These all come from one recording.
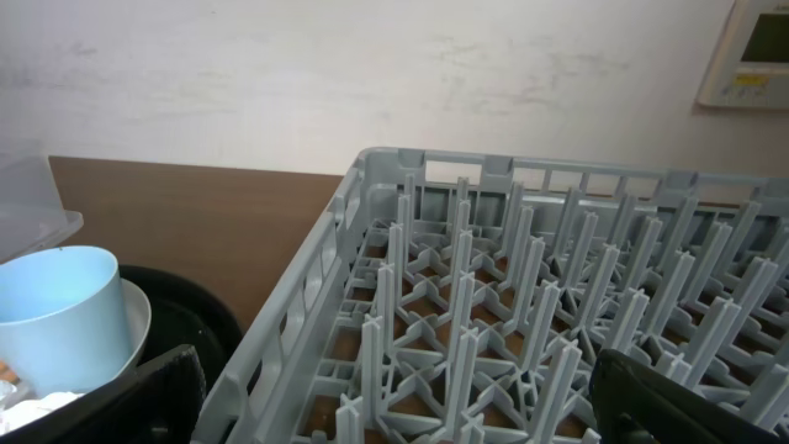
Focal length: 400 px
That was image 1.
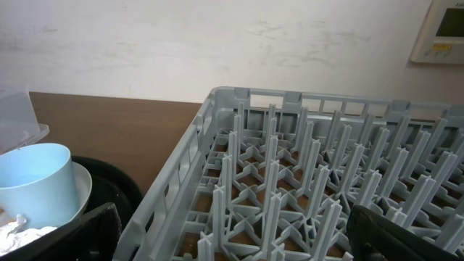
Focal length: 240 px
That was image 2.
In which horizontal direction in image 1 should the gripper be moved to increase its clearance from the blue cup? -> Right.
